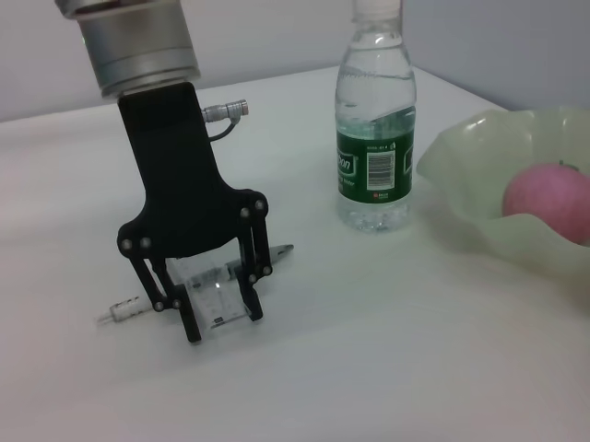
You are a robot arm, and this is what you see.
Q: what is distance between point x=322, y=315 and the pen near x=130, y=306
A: Point x=322, y=315 and the pen near x=130, y=306 sit about 12.7 centimetres from each other.
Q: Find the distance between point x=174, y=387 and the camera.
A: From the viewpoint of this photo, point x=174, y=387 is 32.0 centimetres away.
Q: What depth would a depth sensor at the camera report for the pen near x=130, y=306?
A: The z-distance from the camera to the pen near x=130, y=306 is 37.3 centimetres.
